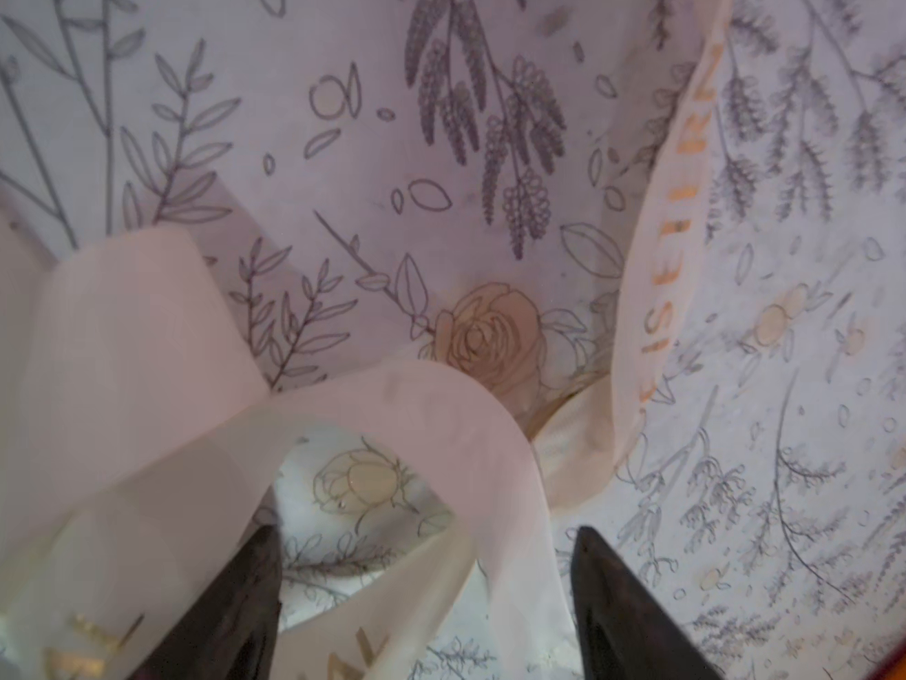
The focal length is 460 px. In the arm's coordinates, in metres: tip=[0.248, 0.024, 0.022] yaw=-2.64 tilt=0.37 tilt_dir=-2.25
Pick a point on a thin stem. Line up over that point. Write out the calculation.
Thin stem: pixel (55, 210)
Spot straight below the gripper: (403, 501)
Error right in the image: about -0.053 m
Error up in the image: about 0.066 m
Image right, in the arm's axes = (cos(yaw), sin(yaw)) = (cos(-2.64), sin(-2.64)) = (-0.877, -0.481)
Image up, in the arm's axes = (-sin(yaw), cos(yaw)) = (0.481, -0.877)
Move = error right * image right + error up * image up = -0.053 * (-0.877, -0.481) + 0.066 * (0.481, -0.877) = (0.078, -0.032) m
Goal = tip + move = (0.248, 0.024) + (0.078, -0.032) = (0.326, -0.008) m
Length of the move = sqrt(0.078^2 + (-0.032)^2) = 0.084 m
Already lined up (within 0.02 m)? 0.084 >= 0.02, so no
